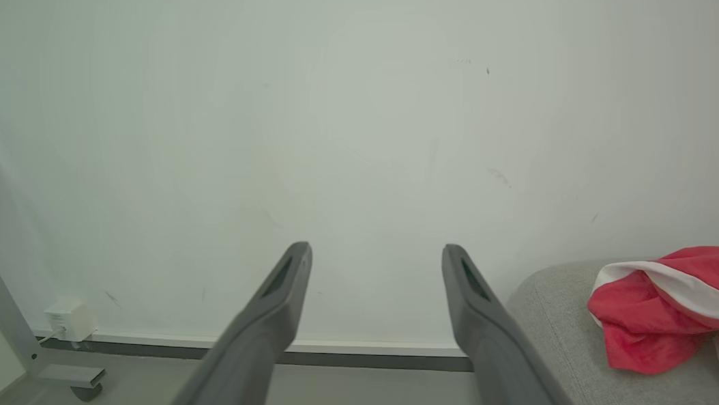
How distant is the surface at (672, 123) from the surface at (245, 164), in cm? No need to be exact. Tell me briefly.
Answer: Straight-line distance, the surface at (245, 164) to the surface at (672, 123): 71 cm.
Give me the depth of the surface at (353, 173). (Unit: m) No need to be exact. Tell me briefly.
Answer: The z-distance from the camera to the surface at (353, 173) is 0.60 m.
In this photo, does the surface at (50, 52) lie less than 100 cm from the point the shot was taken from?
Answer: yes
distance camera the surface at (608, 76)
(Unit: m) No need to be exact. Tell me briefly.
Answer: The distance from the camera to the surface at (608, 76) is 0.47 m.
